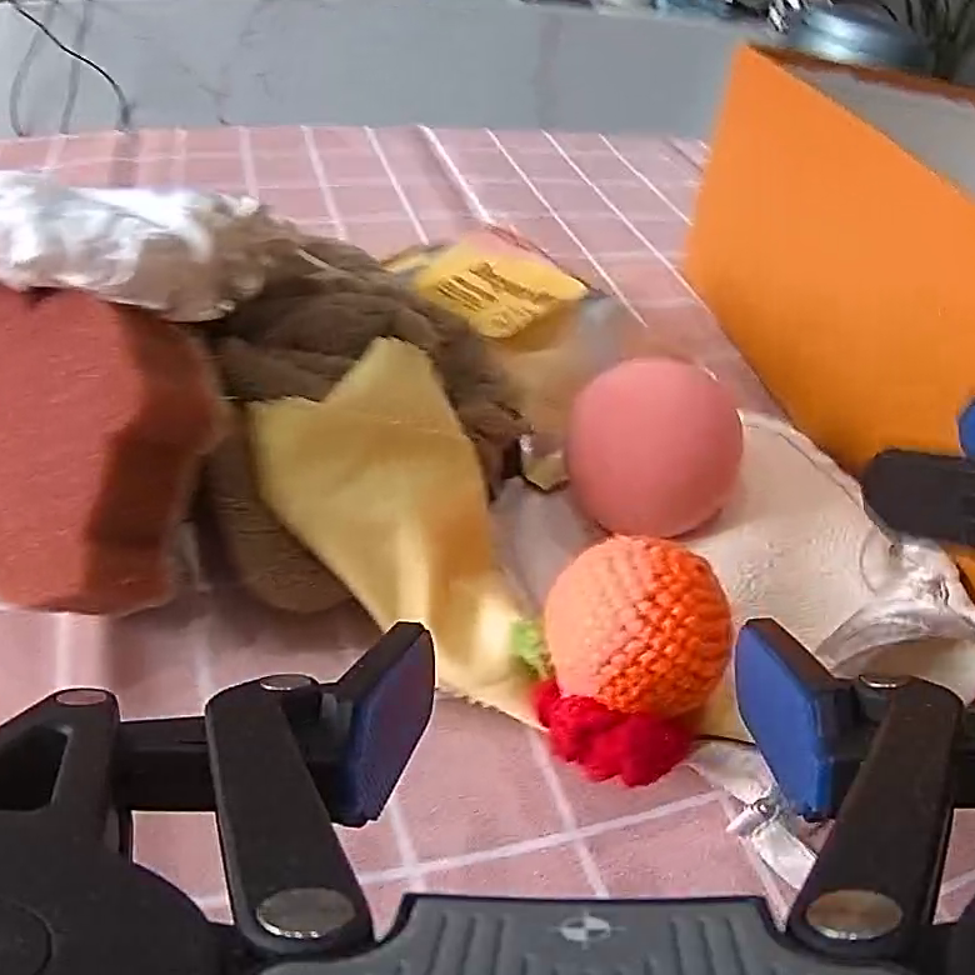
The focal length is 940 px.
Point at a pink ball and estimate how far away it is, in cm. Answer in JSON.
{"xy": [653, 461], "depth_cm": 25.0}
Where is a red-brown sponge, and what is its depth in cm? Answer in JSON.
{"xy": [46, 446], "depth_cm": 18.3}
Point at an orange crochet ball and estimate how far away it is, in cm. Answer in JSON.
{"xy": [640, 625], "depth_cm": 18.4}
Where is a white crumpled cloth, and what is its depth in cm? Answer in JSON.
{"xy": [65, 229], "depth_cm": 17.8}
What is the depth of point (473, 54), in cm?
144.3
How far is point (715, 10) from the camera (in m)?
1.608
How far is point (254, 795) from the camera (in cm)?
7.2
